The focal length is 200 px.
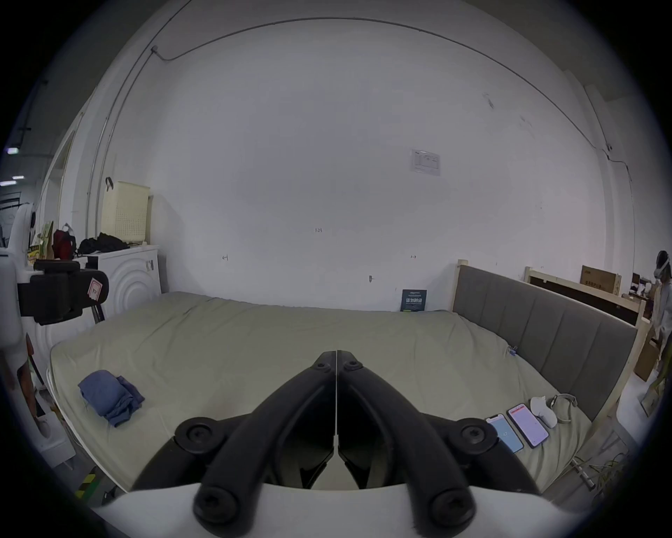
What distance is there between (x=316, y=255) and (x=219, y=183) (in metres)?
0.864

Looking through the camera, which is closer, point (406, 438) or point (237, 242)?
point (406, 438)

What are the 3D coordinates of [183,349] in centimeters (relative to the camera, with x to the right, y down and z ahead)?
(-58.1, 30.4, 57.2)

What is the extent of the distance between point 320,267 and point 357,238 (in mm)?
294

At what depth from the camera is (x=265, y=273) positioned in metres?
1.240

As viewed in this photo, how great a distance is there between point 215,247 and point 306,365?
107.1cm

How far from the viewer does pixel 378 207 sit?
46.22 inches

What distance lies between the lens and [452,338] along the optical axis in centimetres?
77.3

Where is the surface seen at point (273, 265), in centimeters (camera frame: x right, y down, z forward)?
(-40.1, -2.5, 123.2)

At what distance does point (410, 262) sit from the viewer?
4.011 ft

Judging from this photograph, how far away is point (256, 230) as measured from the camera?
1.201 metres

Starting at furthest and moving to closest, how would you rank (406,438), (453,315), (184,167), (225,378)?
1. (184,167)
2. (453,315)
3. (225,378)
4. (406,438)

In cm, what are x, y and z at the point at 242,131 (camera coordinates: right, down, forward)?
(-66.7, -97.7, 109.0)

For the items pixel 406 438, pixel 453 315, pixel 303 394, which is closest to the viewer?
pixel 406 438

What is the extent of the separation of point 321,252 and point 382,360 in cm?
75.7

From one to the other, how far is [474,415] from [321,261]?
108.7cm

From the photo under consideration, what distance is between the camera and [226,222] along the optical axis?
1193mm

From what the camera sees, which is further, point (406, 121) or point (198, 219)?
point (198, 219)

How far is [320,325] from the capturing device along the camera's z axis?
3.049 ft

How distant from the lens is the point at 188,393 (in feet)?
1.255

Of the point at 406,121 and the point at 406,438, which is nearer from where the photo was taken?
the point at 406,438

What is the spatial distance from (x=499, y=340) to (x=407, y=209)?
908mm

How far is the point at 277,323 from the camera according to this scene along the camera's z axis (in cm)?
90.5
